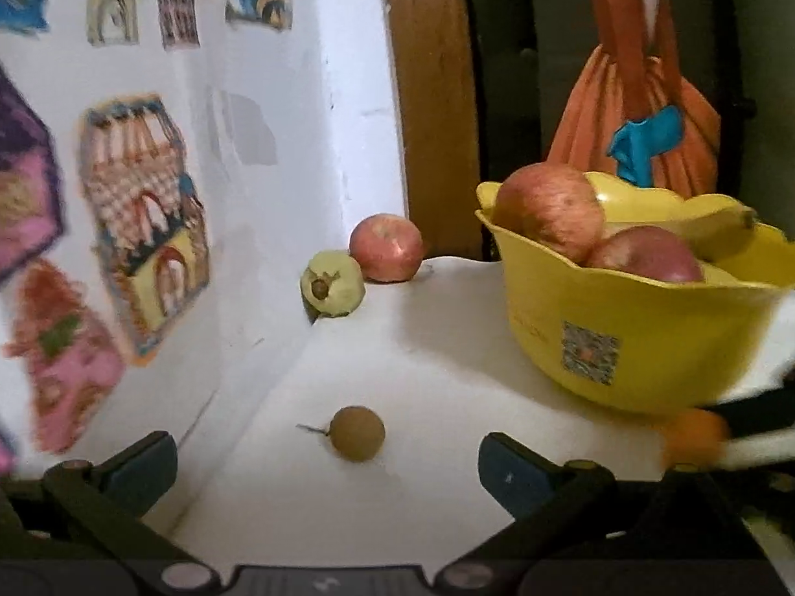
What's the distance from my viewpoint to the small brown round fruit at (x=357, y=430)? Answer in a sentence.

From the lens, the small brown round fruit at (x=357, y=430) is about 0.227 meters away.

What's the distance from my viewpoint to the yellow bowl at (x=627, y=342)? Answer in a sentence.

From the lens, the yellow bowl at (x=627, y=342) is about 0.188 meters away.

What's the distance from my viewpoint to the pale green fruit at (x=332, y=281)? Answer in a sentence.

From the lens, the pale green fruit at (x=332, y=281) is about 0.366 meters away.

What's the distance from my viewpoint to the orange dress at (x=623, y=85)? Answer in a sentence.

From the lens, the orange dress at (x=623, y=85) is about 0.645 meters away.

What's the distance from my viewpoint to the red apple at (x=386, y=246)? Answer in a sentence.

From the lens, the red apple at (x=386, y=246) is about 0.414 meters away.

